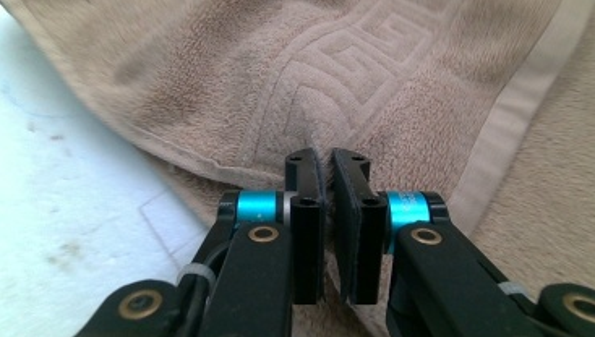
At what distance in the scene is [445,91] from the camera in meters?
0.16

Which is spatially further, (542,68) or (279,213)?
(542,68)

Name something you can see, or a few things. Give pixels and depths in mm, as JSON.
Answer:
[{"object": "patterned towel", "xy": [368, 57], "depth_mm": 163}]

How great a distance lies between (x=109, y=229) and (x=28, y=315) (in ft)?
0.12

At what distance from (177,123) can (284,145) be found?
48 millimetres

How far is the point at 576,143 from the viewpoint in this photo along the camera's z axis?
0.15 metres

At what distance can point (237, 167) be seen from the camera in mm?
120

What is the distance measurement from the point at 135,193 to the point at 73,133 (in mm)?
44

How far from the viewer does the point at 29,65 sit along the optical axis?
6.75 inches

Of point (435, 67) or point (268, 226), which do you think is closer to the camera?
point (268, 226)

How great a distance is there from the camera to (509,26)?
0.17 m

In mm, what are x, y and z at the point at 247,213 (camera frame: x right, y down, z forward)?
(-12, 11, 83)

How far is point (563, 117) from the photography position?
164 millimetres

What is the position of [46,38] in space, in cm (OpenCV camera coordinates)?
(-11.8, -6.1, 16.1)

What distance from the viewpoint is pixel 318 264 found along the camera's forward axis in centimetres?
8.3

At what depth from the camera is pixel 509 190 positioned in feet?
0.44

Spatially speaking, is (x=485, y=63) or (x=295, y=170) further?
(x=485, y=63)

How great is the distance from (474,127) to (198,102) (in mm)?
114
